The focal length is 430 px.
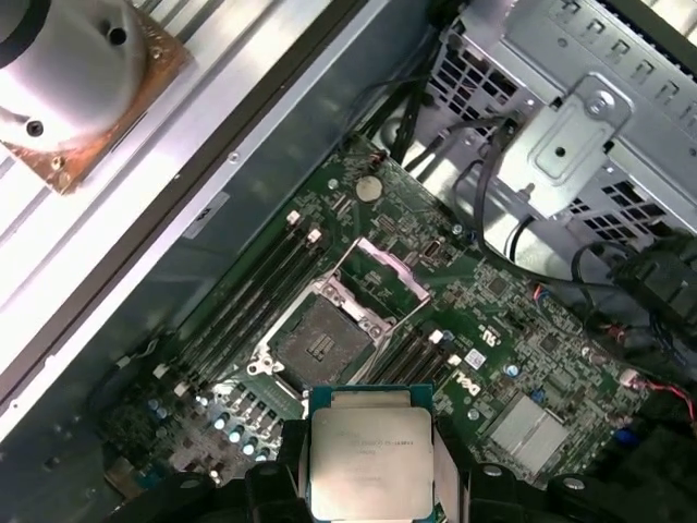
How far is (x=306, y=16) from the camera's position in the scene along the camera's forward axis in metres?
0.353

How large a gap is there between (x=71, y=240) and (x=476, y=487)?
0.359 meters

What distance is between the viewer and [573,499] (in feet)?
0.329

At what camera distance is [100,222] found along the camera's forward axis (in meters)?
0.347

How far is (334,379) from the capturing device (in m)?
0.322

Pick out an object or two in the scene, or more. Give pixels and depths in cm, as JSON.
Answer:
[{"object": "green motherboard", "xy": [512, 328], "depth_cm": 32.8}, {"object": "cpu cover", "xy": [401, 270], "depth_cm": 33.0}]

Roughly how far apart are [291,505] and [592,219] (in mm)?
318

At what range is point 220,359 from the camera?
325 millimetres

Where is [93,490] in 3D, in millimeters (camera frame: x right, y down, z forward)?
(-153, 136, 258)

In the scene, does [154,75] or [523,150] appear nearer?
[523,150]

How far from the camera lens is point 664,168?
9.88 inches

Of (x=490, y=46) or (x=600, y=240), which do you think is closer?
(x=490, y=46)

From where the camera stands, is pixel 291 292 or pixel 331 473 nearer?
pixel 331 473

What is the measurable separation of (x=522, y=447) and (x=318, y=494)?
0.224m

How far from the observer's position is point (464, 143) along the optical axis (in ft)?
1.138

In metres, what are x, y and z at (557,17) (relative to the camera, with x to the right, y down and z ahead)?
(0.125, -0.148, 0.254)

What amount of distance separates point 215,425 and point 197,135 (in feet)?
0.746

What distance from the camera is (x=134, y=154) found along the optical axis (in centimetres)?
35.0
